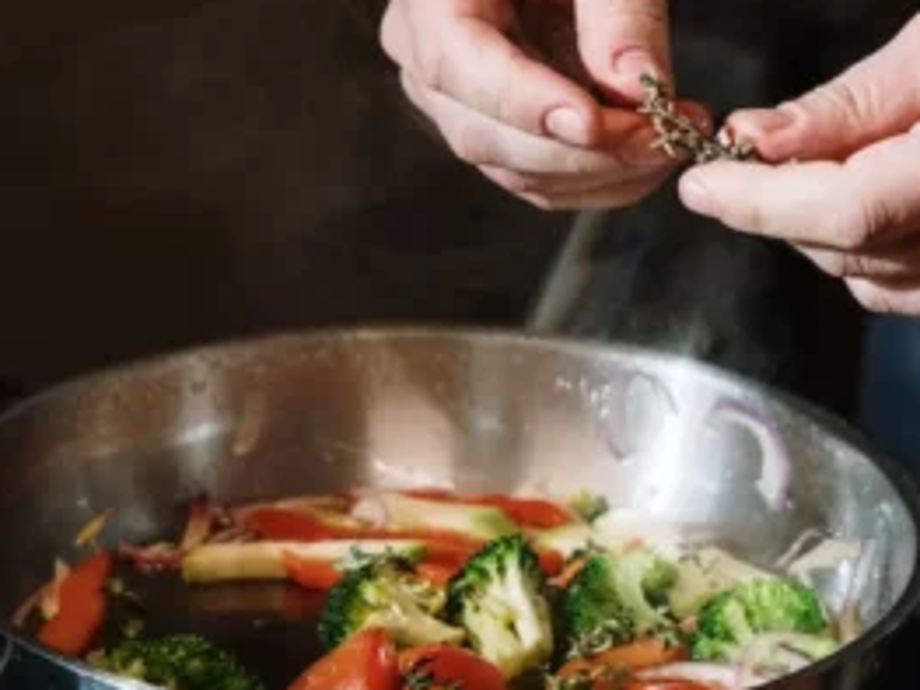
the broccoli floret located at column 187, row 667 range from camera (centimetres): 105.9
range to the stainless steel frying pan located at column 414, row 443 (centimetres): 122.4
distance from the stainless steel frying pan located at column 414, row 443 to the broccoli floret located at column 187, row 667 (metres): 0.179
